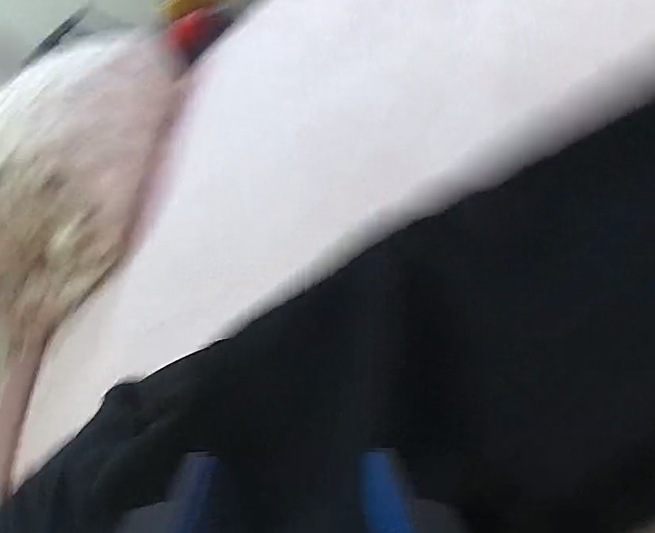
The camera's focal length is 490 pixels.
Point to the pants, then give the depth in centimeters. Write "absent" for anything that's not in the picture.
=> [571, 379], 14.7 cm
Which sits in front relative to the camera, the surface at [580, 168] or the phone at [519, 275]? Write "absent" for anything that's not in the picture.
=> absent
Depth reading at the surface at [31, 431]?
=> 61.2 cm.
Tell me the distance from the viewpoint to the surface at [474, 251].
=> 20.7 cm.
